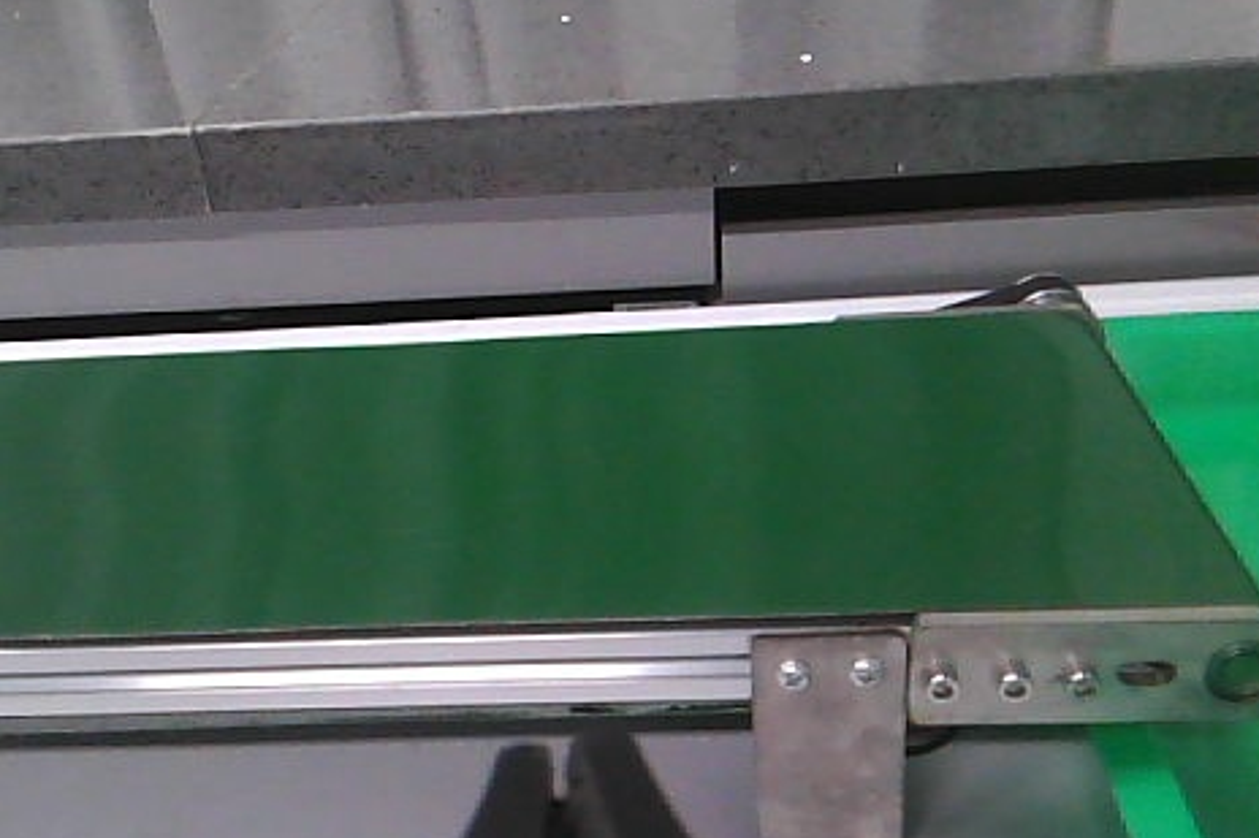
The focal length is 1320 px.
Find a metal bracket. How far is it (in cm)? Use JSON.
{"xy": [828, 690], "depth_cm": 29.0}
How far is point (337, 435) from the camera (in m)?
0.377
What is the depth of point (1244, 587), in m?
0.279
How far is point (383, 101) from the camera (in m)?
0.567
